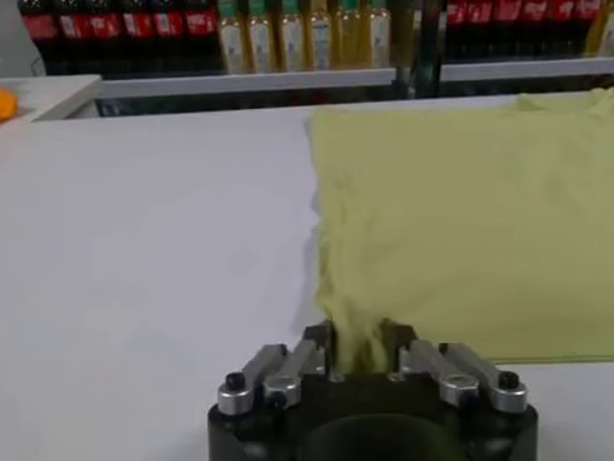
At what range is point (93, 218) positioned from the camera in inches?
14.17

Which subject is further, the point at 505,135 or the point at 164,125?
the point at 164,125

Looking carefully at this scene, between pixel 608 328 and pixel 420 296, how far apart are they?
108mm

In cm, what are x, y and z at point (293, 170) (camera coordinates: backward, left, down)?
(-41.8, 1.3, -5.9)

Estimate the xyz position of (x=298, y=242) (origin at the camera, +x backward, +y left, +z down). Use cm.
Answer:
(-31.7, 0.6, 0.9)

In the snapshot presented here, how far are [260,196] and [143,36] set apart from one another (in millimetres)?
810

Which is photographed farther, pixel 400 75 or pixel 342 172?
pixel 400 75

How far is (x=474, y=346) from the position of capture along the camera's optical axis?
0.23 meters

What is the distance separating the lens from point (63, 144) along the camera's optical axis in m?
0.50

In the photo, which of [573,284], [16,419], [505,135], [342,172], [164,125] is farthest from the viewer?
[164,125]

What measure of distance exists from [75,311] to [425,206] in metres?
0.27

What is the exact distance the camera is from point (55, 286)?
0.948 feet

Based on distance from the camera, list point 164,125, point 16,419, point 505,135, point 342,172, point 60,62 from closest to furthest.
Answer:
1. point 16,419
2. point 342,172
3. point 505,135
4. point 164,125
5. point 60,62

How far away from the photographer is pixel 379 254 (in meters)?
0.29

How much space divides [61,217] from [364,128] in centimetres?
32.4

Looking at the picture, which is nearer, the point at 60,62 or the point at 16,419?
the point at 16,419

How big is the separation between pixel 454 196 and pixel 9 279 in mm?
347

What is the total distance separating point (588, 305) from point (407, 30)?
87.3 centimetres

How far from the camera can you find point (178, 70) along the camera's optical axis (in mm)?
1038

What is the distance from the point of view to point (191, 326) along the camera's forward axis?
0.823 feet

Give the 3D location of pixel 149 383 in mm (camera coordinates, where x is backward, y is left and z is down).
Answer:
(-219, 82, 80)

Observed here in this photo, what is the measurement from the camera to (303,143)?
47.4 centimetres

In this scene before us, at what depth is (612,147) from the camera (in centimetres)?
42.2
